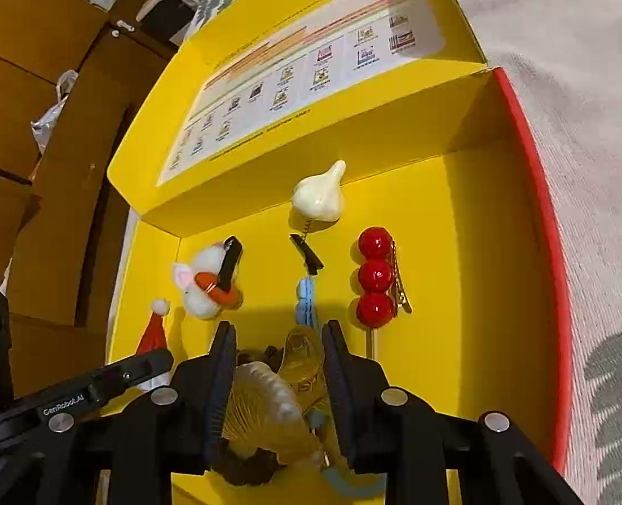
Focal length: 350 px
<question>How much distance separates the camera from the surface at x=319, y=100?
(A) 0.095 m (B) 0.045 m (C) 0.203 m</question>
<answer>C</answer>
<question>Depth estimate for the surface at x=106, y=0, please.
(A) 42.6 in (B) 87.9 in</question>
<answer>A</answer>
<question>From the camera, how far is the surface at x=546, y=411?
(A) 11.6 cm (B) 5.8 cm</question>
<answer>A</answer>
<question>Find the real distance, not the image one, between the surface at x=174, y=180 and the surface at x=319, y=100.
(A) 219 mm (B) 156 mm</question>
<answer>B</answer>
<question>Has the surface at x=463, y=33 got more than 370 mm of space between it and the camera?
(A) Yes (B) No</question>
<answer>B</answer>
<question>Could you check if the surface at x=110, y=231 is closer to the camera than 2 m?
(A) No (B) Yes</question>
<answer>B</answer>
